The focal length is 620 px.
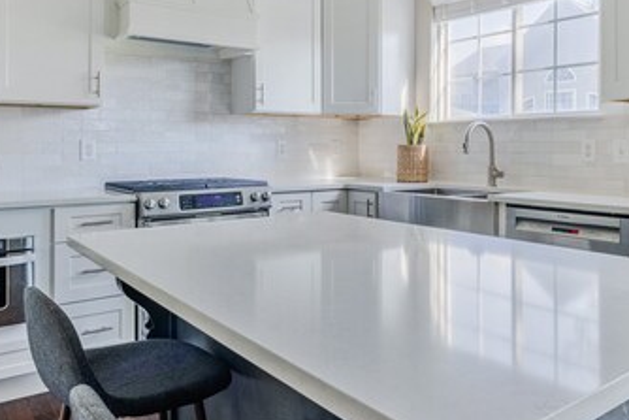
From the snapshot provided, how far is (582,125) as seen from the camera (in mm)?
3276

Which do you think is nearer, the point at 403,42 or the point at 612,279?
the point at 612,279

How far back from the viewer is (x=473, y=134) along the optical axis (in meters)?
3.92

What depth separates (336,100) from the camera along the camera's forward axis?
4214mm

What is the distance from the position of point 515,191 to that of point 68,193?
2.46 m

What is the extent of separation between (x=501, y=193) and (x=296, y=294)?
2571mm

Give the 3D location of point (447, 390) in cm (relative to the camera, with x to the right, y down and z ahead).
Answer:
(14, 19, 67)

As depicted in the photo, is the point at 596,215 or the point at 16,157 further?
the point at 16,157

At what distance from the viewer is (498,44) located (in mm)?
3823

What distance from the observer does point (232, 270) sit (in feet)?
4.19

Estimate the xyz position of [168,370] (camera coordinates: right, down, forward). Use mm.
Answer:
(-341, 375, 1482)

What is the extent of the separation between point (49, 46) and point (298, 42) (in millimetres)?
1560

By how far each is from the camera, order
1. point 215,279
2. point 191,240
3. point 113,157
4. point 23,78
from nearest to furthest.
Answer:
point 215,279 < point 191,240 < point 23,78 < point 113,157

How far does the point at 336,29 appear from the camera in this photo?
4183 mm

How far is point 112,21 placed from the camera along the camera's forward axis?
3351 millimetres

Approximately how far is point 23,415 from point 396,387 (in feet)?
8.79

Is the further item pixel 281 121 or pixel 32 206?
pixel 281 121

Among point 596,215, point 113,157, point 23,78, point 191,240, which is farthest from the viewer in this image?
point 113,157

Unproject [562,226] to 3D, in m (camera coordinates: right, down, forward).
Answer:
(1.10, 0.07, 2.71)

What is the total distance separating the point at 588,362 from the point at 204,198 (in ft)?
9.32

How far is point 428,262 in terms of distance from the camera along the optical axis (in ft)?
4.52

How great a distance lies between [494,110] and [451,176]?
513 millimetres

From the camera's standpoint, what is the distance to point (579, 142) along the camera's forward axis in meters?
3.30
